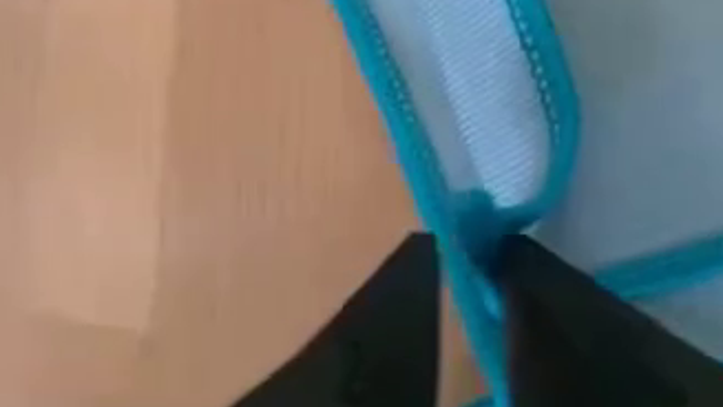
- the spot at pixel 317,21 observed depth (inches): 5.9
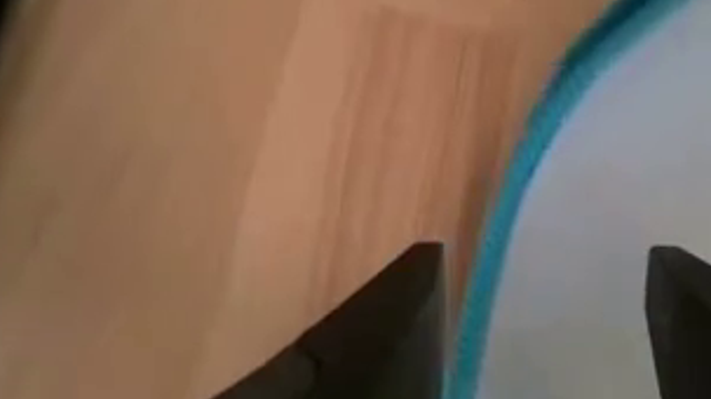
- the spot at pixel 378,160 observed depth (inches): 6.0
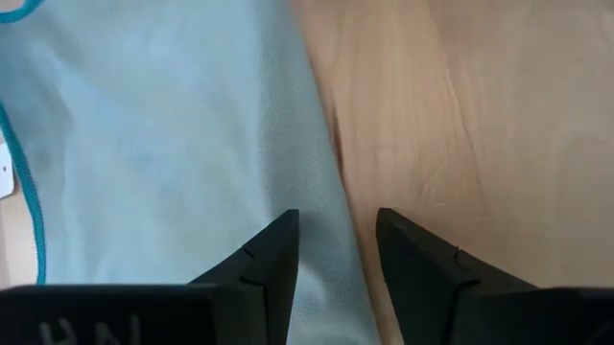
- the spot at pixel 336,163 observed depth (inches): 4.4
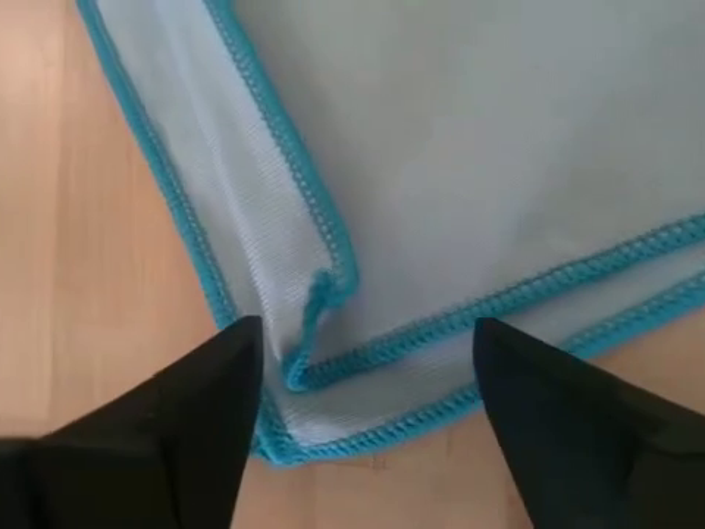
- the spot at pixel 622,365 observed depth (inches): 4.1
